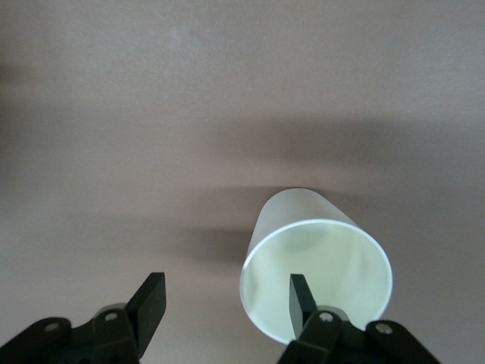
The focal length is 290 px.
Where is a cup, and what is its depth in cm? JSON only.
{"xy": [304, 235], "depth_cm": 22.5}
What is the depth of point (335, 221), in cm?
13.9
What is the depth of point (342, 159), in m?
0.211
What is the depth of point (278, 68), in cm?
19.5
